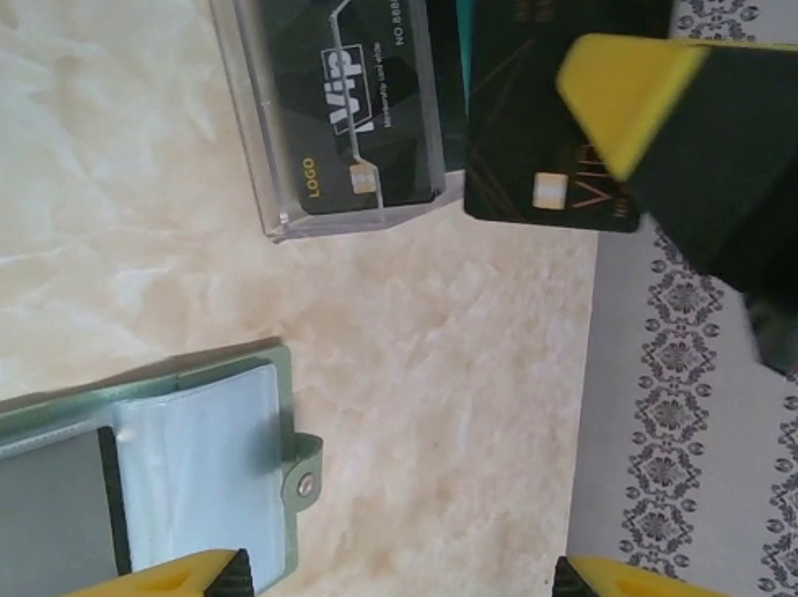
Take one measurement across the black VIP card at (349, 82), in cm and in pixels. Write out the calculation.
Real size ≈ 5.4 cm
Endpoints: (276, 92), (417, 73)
Apparent size = √((417 − 276)² + (92 − 73)²) = 142 px
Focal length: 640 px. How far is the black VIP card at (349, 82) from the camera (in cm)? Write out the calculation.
Distance from the camera = focal length × real size ÷ apparent size = 640 × 5.4 ÷ 142 = 24.3 cm
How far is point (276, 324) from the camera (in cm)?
26.6
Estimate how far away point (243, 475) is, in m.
0.25
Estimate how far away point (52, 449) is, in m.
0.18
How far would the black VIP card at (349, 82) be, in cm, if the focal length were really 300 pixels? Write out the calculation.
Distance from the camera = focal length × real size ÷ apparent size = 300 × 5.4 ÷ 142 = 11.4 cm
